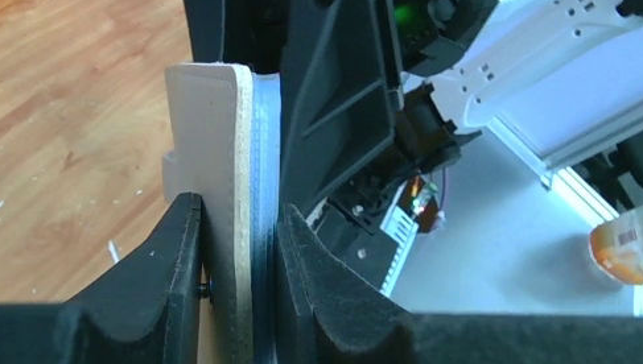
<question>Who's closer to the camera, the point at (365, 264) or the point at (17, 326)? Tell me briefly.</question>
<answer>Should be the point at (17, 326).</answer>
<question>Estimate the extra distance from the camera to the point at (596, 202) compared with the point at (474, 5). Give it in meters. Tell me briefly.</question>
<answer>Close to 0.700 m.</answer>
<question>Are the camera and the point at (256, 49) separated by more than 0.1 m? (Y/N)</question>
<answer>Y.</answer>
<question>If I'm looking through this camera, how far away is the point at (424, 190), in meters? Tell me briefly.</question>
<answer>Somewhere near 0.774 m.</answer>
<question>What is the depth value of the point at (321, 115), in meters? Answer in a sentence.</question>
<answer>I'd say 0.185 m.</answer>
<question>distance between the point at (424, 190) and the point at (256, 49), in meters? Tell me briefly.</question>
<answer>Around 0.580 m.</answer>
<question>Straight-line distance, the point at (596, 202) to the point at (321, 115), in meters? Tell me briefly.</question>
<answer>Around 0.960 m, point to point.</answer>
